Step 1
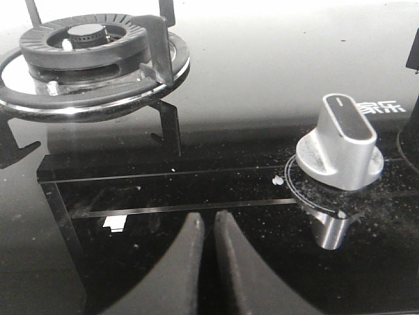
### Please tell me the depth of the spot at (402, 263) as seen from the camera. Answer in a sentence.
I'd estimate 5.3 in.

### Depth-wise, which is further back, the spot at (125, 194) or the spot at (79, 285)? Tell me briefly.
The spot at (125, 194).

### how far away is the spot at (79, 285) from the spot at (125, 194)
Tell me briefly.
Somewhere around 2.1 in.

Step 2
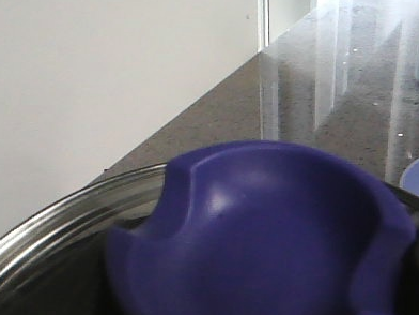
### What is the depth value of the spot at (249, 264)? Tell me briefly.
About 4.2 in from the camera.

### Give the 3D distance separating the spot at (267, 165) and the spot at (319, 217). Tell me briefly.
Looks like 0.7 in.

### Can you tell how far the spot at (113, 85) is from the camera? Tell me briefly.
Approximately 20.3 in.

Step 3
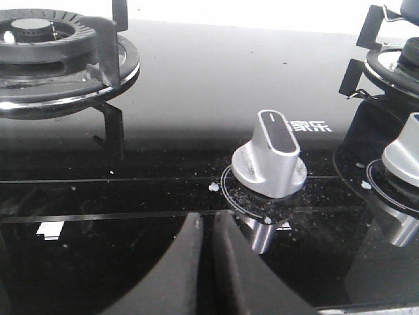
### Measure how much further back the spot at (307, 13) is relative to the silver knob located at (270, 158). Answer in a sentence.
The gap is 16.6 in.

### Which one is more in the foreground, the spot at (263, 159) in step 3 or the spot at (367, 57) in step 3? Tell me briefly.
Should be the spot at (263, 159) in step 3.

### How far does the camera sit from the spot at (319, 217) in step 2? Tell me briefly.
About 4.5 in.

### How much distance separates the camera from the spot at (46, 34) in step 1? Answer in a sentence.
I'd say 11.7 in.

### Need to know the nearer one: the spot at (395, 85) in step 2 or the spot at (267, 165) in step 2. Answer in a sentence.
The nearer one is the spot at (267, 165) in step 2.

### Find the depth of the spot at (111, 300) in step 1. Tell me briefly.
Roughly 5.0 in.

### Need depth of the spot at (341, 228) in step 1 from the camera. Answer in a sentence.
The spot at (341, 228) in step 1 sits about 5.9 in away.

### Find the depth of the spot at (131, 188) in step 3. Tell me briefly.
Maybe 7.2 in.

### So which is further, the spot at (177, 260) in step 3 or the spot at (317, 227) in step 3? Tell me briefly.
Looks like the spot at (317, 227) in step 3.

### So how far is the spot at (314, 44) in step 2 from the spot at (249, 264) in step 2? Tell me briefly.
~28.8 in

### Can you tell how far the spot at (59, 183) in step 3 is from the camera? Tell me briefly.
7.1 in, roughly.

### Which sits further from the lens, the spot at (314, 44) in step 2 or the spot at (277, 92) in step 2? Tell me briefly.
The spot at (314, 44) in step 2, I'd say.

